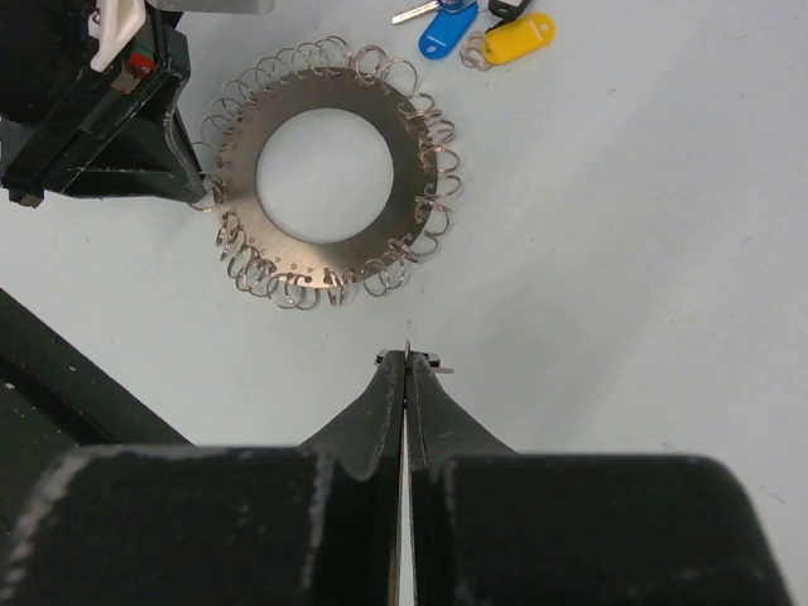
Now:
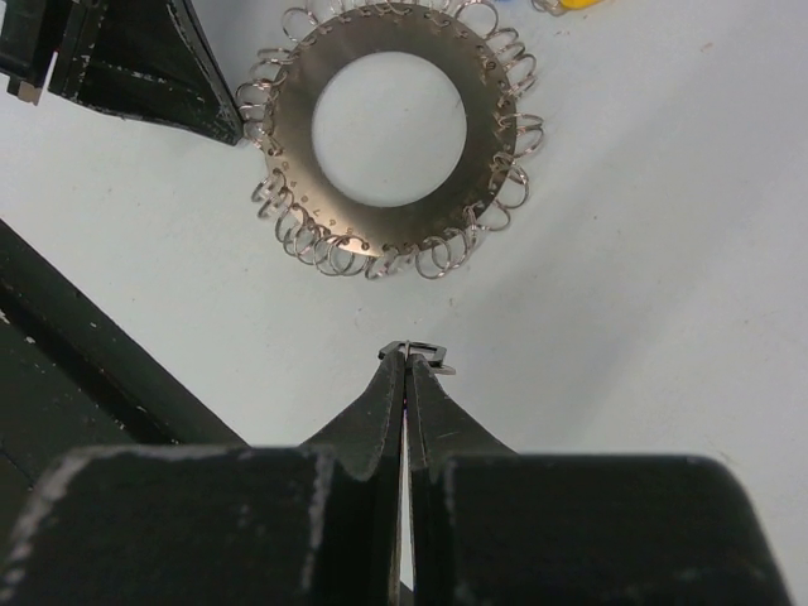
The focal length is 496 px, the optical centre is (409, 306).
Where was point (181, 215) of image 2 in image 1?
[145, 263]
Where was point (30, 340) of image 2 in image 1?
[10, 386]
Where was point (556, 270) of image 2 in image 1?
[480, 287]
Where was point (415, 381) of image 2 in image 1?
on the gripper
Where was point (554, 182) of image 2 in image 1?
[473, 211]
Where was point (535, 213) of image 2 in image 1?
[459, 239]
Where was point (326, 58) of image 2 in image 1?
[267, 118]
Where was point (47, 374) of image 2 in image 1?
[26, 417]
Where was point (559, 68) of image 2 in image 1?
[469, 114]
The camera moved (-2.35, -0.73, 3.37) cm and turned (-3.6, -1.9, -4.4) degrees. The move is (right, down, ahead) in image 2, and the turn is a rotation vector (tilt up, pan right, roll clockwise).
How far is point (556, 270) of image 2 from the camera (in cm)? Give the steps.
Same point in image 1: (480, 287)
Lens distortion: small
With the camera's turn undone = (480, 287) rotated by (3.6, 1.9, 4.4) degrees = (500, 262)
Parallax in x = 500 - 556 = -56 px
Pixels from centre = 500 - 409 = 91 px
Depth = (focal length * move right - pixels from centre * move ahead) / parallax = (496 * (-2.35) - 91 * 3.37) / (-56) = (-1165.6 - 306.67) / (-56) = -1472.27 / (-56) = 26.3 cm
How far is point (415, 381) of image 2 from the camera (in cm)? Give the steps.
Same point in image 1: it moves with the camera, so can't triangulate
Depth by eye ~ 11.7 cm
